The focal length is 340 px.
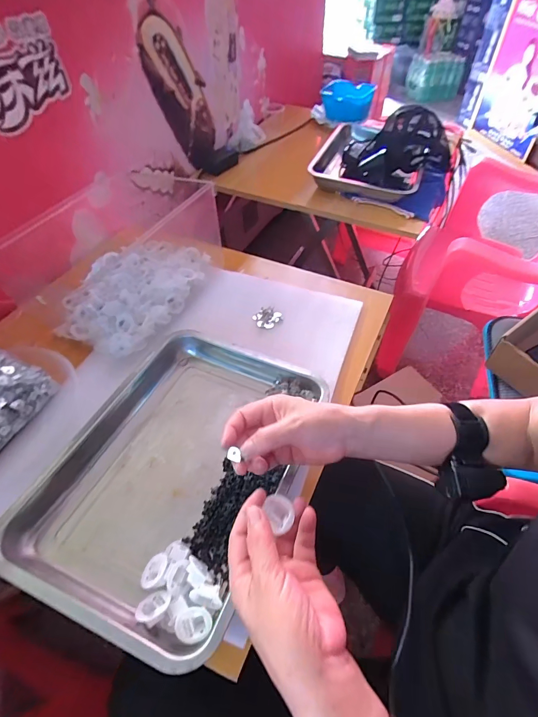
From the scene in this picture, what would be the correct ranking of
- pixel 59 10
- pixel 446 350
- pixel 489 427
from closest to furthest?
pixel 489 427 < pixel 59 10 < pixel 446 350

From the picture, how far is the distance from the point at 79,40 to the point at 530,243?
1.839 m

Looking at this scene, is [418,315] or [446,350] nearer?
[418,315]

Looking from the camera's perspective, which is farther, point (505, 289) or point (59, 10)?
point (505, 289)

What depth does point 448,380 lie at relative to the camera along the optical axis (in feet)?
3.762

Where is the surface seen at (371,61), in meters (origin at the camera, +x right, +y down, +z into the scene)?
(0.391, -1.076, 1.369)

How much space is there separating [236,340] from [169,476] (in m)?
0.264

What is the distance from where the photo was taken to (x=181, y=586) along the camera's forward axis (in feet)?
1.130

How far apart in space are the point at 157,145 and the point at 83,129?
0.196 meters

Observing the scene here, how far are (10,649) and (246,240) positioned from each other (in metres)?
1.394

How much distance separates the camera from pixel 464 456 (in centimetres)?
35.3

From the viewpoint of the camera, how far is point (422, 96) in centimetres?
225.9

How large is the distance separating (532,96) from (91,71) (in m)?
2.176

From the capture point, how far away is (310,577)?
0.276 m

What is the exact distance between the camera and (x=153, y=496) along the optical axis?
43.2 cm

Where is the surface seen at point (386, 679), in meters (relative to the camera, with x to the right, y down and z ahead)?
(0.133, 0.364, 0.334)

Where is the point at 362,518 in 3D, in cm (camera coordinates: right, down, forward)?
(13.4, 23.3, 45.3)

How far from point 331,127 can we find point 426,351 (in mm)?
793

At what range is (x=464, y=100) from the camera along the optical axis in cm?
205.5

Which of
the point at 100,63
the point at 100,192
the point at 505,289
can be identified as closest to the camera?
the point at 100,63

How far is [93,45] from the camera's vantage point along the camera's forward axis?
26.18 inches

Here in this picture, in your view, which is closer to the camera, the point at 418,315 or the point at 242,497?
the point at 242,497

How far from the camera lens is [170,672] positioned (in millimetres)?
276
